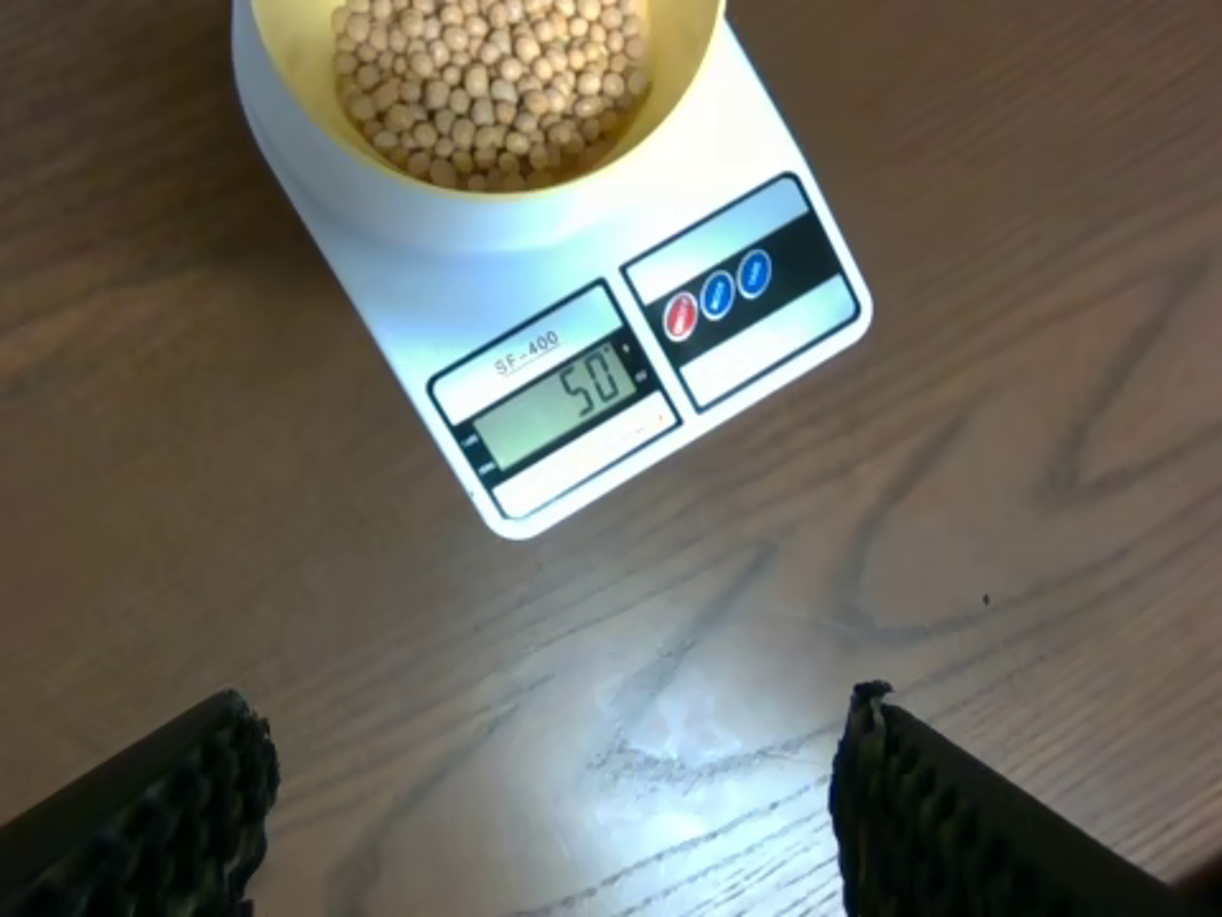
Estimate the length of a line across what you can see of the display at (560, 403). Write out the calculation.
True size ≈ 5.1 cm
Opposite edges: (486, 447), (622, 367)
Size in the image = √((622 - 486)² + (447 - 367)²) = 158 px
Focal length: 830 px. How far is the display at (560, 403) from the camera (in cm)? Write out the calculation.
Depth = focal length × true size / size in the image = 830 × 5.1 / 158 = 26.8 cm
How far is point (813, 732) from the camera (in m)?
0.30
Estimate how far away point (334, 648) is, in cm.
28.4
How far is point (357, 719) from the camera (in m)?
0.28
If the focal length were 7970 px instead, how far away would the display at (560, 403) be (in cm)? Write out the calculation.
Depth = focal length × true size / size in the image = 7970 × 5.1 / 158 = 257.3 cm
